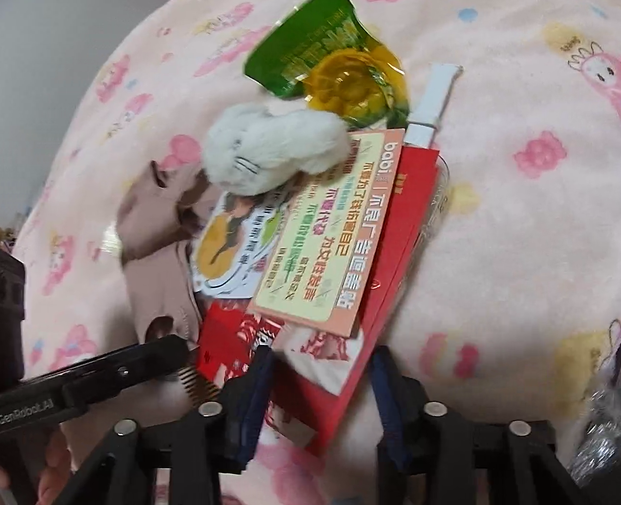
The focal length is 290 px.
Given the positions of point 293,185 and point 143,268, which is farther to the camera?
point 143,268

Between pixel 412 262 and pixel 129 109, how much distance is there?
39.8 cm

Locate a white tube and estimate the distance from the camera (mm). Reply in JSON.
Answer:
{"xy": [431, 103], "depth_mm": 149}

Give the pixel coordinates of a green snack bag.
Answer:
(321,60)

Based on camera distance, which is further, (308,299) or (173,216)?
(173,216)

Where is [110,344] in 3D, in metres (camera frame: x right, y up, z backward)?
(-0.169, -0.073, -0.195)

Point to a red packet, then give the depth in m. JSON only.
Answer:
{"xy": [373, 294], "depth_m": 0.113}

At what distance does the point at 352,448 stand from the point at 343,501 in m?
0.030

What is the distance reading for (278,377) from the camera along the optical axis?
0.389 feet

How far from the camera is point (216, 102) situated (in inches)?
8.42

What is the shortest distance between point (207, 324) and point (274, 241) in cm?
5.8

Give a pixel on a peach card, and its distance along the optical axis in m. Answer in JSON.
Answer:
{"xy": [331, 232], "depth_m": 0.132}

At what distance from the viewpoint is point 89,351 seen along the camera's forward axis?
19.5 centimetres

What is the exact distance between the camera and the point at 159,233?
0.590ft

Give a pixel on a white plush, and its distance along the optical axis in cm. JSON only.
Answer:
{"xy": [273, 146], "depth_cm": 14.3}

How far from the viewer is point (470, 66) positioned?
5.55 inches

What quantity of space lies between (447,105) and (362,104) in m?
0.055

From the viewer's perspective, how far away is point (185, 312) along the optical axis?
153mm

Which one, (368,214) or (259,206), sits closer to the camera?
(368,214)

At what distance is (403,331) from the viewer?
11.4 centimetres

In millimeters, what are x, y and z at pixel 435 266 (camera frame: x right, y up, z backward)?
(54, -6, -119)

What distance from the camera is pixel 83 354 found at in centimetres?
19.3
